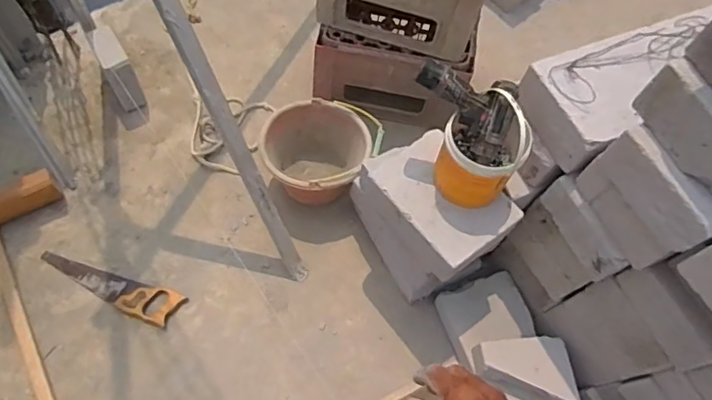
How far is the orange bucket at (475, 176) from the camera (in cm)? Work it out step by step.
Edge pixels: (517, 101), (443, 197)
True span ~ 23.2 cm
Apparent span = sqrt((517 - 443)**2 + (197 - 101)**2) = 121 px
Focal length ~ 530 px
Distance from the camera = focal length * true span / apparent span = 530 * 23.2 / 121 = 101.6 cm
